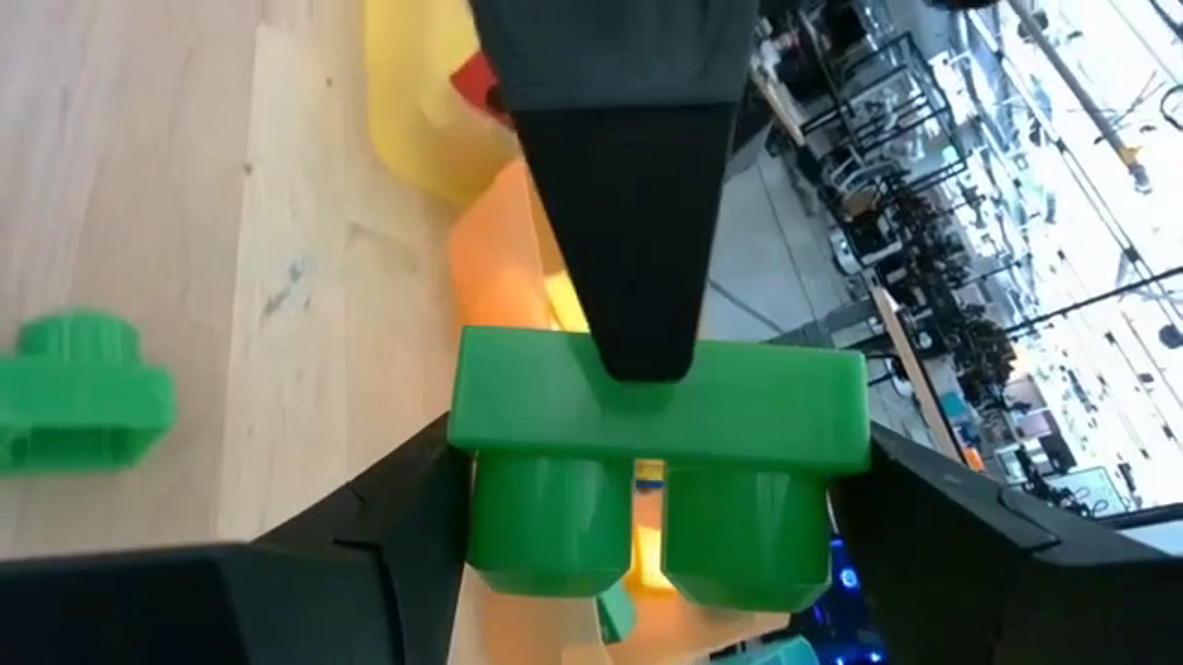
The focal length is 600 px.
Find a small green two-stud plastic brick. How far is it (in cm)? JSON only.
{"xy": [87, 403], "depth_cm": 15.0}
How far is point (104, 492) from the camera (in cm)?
17.1
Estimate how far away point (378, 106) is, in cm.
32.0
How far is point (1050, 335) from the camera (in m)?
3.841
